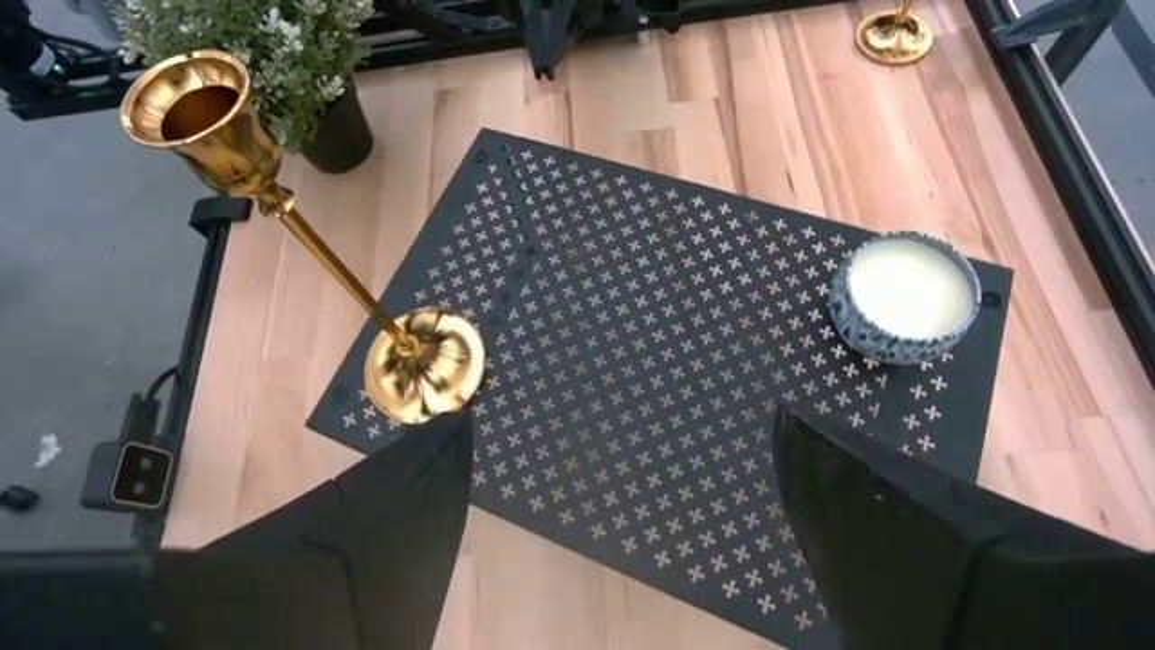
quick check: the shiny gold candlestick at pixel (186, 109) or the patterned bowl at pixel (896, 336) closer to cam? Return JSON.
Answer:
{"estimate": "shiny gold candlestick"}
